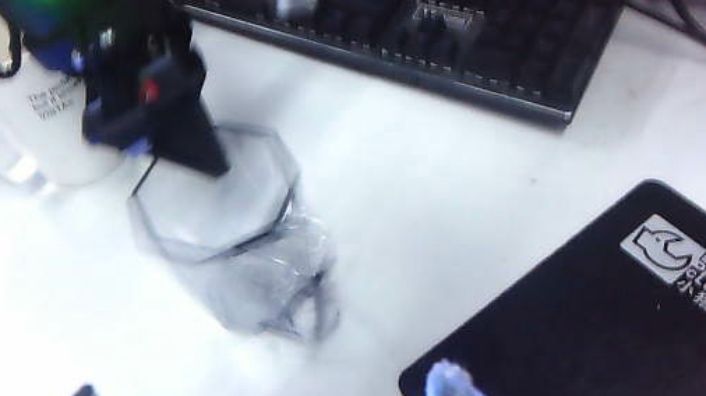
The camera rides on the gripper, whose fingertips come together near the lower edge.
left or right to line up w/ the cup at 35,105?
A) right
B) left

B)

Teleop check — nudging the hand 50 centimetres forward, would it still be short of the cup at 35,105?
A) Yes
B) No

B)

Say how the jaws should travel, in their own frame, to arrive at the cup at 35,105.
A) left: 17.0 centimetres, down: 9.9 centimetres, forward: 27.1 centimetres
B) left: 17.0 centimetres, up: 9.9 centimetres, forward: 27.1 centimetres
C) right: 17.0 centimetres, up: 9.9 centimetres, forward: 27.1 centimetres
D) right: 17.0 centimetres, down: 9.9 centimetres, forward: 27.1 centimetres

A)

